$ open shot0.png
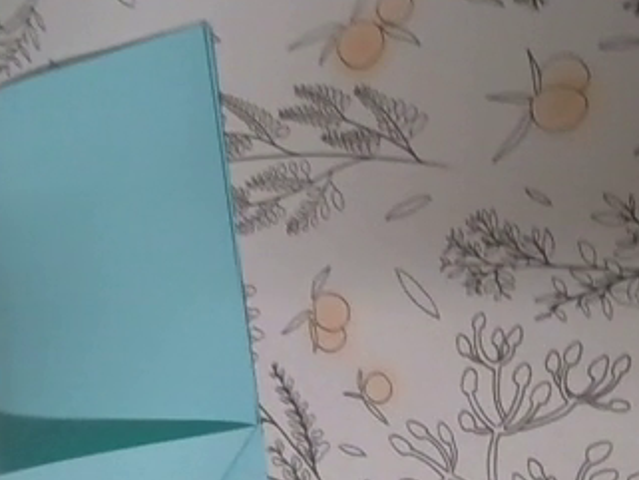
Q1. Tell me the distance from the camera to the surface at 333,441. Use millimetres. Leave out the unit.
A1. 176

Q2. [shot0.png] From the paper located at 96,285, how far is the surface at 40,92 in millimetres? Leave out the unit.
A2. 59

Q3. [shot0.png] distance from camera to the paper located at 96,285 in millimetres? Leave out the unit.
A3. 215

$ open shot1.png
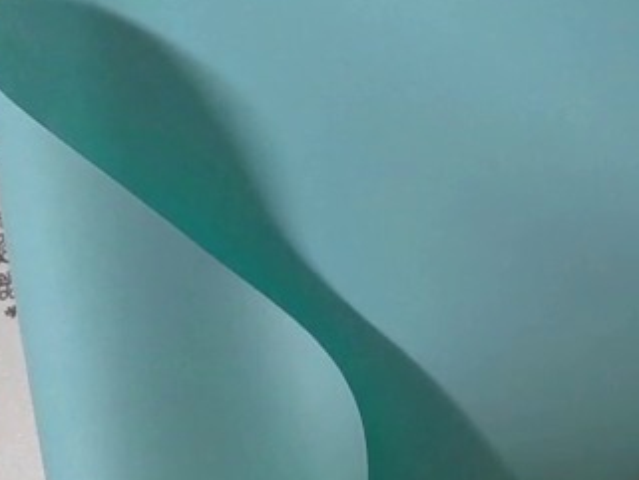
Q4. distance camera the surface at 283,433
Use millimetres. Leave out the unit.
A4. 94

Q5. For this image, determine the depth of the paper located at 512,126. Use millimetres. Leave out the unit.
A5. 89

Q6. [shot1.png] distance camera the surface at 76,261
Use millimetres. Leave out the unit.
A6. 103

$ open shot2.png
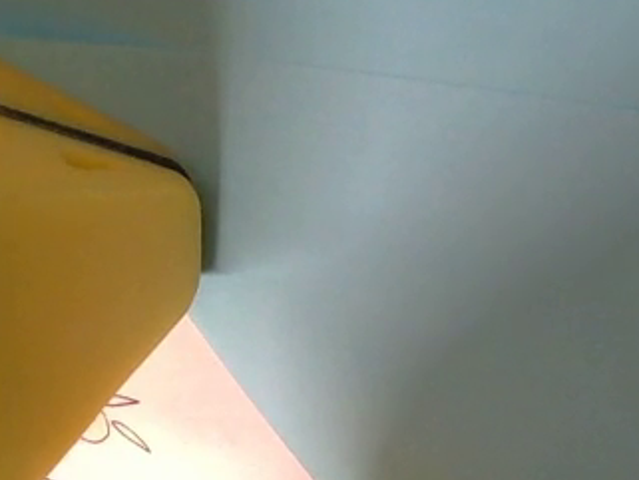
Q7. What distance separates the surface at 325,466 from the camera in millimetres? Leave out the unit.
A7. 92

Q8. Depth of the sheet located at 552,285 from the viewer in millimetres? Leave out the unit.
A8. 71

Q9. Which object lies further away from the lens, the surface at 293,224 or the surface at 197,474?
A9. surface at 197,474

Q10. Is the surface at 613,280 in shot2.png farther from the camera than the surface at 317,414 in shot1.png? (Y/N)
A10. N

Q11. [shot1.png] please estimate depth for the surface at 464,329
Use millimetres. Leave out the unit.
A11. 89

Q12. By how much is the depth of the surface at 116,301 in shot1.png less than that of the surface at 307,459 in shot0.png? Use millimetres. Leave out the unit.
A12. 78

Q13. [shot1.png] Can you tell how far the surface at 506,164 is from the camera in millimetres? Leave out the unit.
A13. 89

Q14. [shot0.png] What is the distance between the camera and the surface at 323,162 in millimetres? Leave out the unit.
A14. 181

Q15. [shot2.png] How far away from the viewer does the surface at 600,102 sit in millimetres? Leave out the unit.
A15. 65

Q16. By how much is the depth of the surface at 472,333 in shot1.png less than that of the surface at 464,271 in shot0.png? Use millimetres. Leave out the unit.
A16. 73

